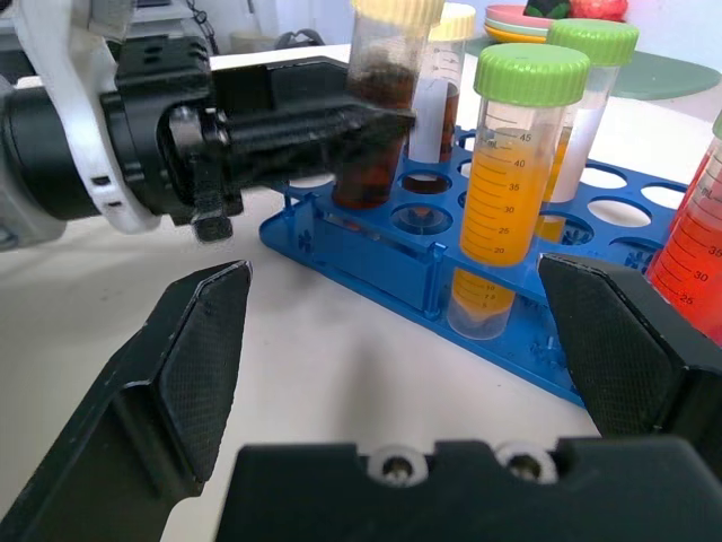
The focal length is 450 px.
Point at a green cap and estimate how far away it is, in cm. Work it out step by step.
Pixel: (517, 73)
Opposite edges: (477, 69), (585, 80)
Apparent size = sqrt((585 - 477)**2 + (80 - 69)**2) = 109 px
True size ~ 3.3 cm
Depth = focal length * true size / apparent size = 450 * 3.3 / 109 = 13.6 cm
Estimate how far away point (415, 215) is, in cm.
21.3
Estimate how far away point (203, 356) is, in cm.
7.5
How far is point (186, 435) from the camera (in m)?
0.066
